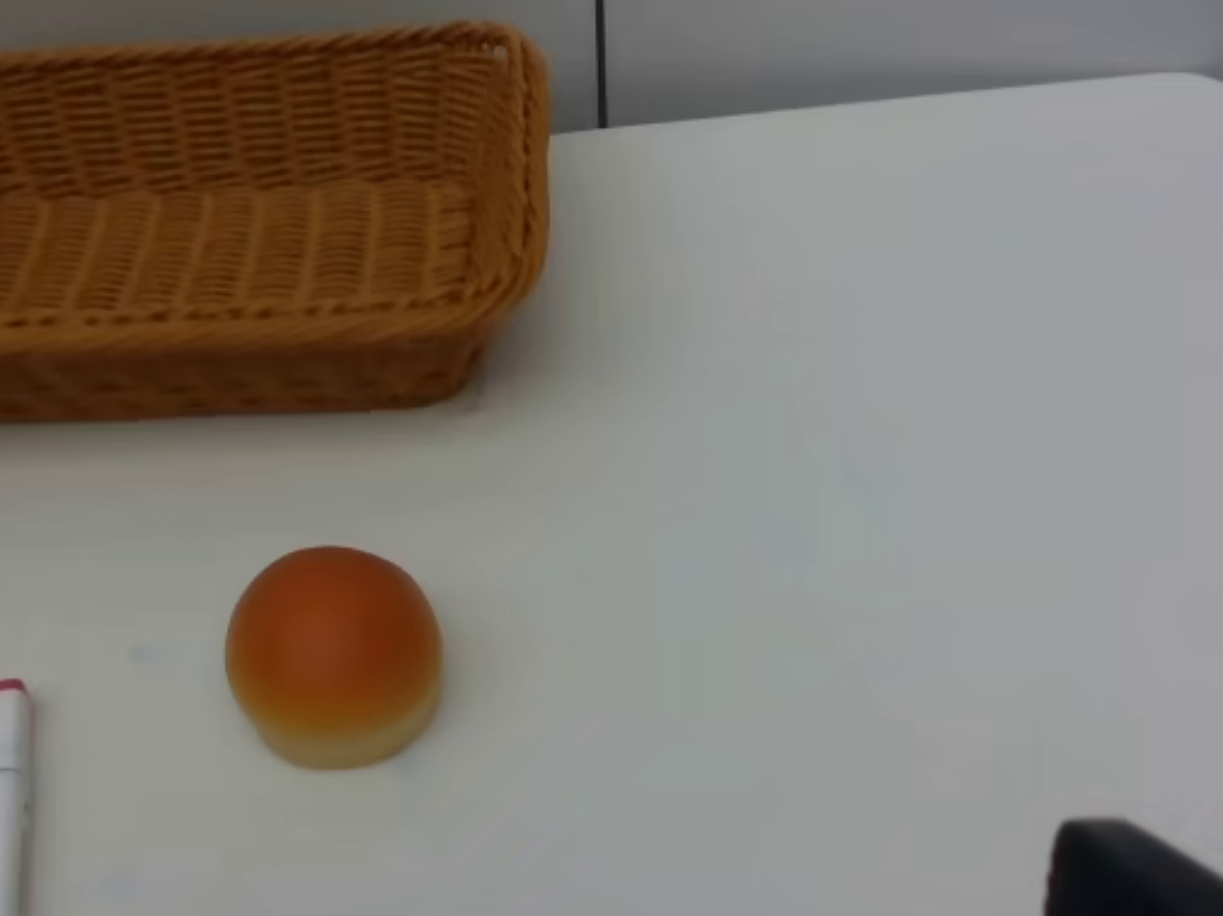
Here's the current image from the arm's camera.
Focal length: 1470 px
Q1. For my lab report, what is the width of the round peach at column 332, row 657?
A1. 6.2 centimetres

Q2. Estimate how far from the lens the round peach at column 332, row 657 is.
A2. 40.8 centimetres

